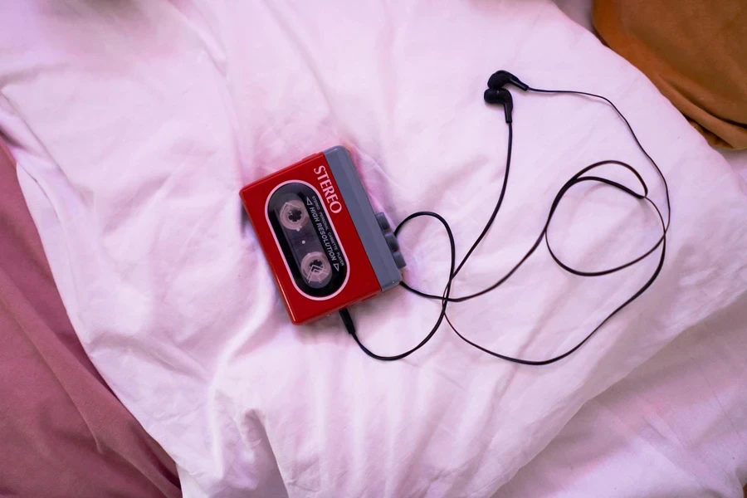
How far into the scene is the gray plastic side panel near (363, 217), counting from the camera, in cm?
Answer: ~50.2 cm
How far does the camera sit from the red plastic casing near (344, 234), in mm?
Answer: ~503 mm
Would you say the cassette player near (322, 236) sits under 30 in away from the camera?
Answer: yes
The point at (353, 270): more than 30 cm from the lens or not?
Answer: yes
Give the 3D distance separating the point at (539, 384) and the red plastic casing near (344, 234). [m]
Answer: ~0.178 m
